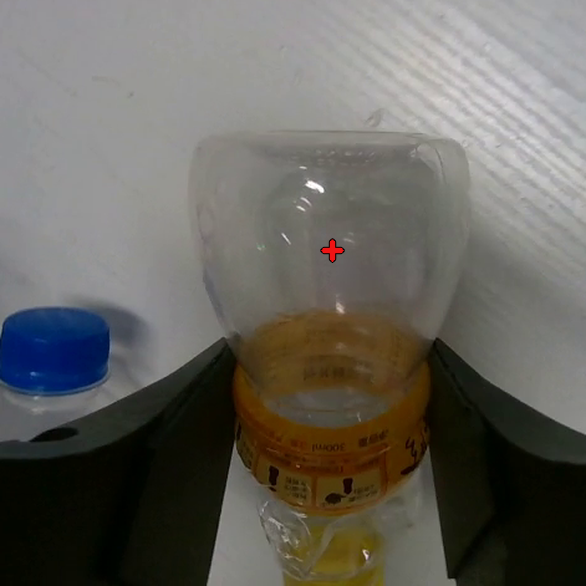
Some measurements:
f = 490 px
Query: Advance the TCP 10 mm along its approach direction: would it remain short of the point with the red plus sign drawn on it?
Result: yes
